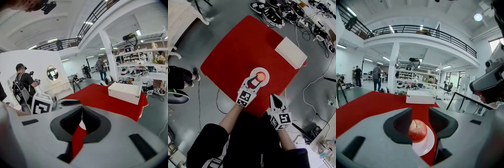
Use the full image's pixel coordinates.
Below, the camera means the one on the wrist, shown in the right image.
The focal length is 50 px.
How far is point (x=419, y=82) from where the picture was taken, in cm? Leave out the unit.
208.7

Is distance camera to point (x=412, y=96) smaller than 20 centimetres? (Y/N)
N

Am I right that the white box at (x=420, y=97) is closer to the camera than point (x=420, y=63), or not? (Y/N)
Y

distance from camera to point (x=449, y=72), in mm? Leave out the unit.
5203

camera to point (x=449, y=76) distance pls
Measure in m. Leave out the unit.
5.384

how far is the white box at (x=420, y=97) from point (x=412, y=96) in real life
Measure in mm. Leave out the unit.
67

